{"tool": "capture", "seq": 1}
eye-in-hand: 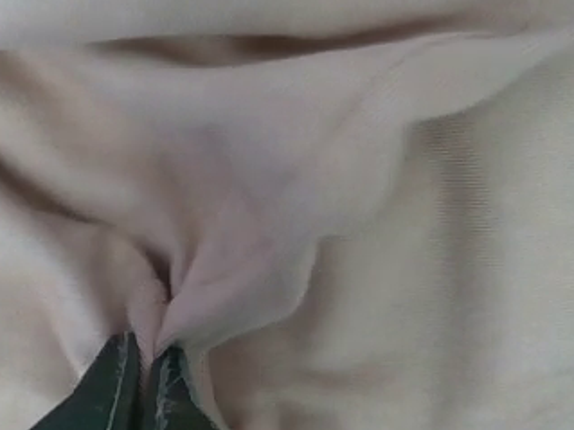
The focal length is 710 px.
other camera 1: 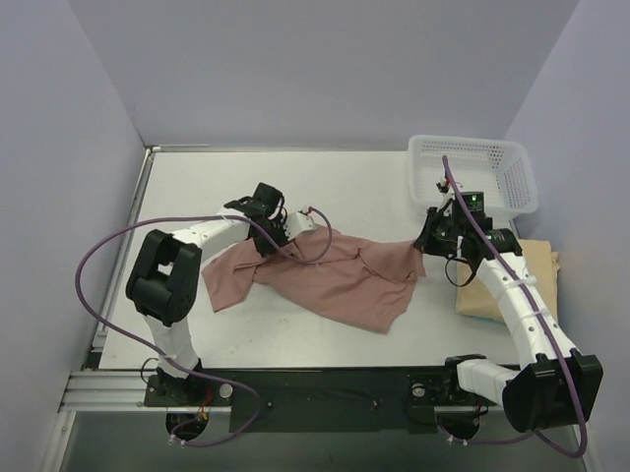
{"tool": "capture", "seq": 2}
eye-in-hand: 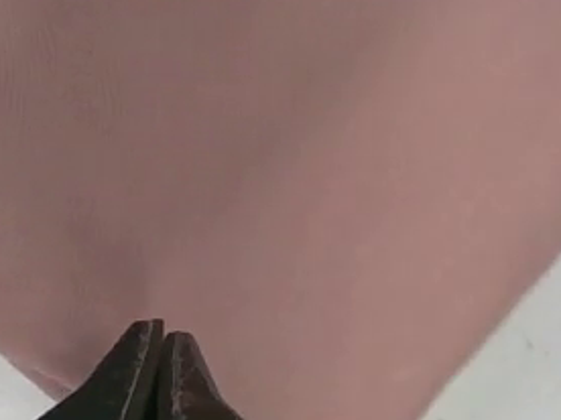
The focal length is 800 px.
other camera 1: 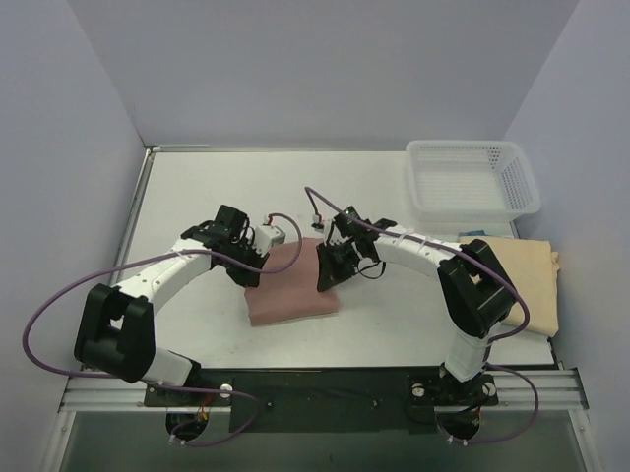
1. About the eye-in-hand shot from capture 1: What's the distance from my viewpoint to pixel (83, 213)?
Its depth is about 140 millimetres.
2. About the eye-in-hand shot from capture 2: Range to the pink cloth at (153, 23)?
Close to 168 millimetres.
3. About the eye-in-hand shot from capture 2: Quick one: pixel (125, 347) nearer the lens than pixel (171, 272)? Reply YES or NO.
YES
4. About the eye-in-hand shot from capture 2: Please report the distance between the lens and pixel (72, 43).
164 millimetres.
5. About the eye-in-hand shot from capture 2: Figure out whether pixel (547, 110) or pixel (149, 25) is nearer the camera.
Pixel (149, 25) is in front.
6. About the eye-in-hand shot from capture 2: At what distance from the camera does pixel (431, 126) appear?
Estimated at 196 millimetres.
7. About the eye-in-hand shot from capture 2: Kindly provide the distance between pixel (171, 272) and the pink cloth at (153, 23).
About 56 millimetres, straight-line.
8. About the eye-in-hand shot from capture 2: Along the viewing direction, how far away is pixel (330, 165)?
190 millimetres.
